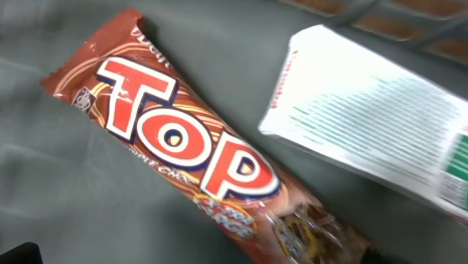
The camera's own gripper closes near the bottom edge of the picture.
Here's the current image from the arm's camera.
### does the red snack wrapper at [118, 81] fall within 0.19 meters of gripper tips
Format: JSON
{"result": true}

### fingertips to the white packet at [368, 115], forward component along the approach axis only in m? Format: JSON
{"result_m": 0.067}

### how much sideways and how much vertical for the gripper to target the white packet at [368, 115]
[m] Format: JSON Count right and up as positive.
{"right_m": 0.077, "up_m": 0.020}

